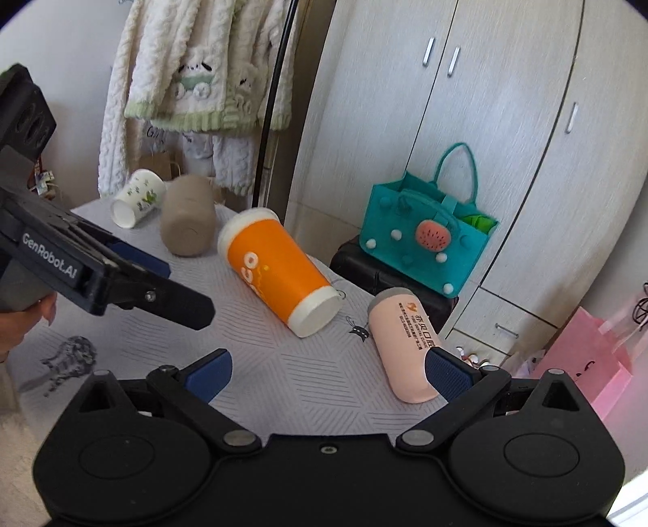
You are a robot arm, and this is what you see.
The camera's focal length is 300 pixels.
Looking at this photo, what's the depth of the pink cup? Somewhere near 0.262 m.
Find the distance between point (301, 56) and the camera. About 0.896 m.
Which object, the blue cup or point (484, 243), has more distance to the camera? No blue cup in view, so I can't say.
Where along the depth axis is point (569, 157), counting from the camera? About 0.556 m from the camera.
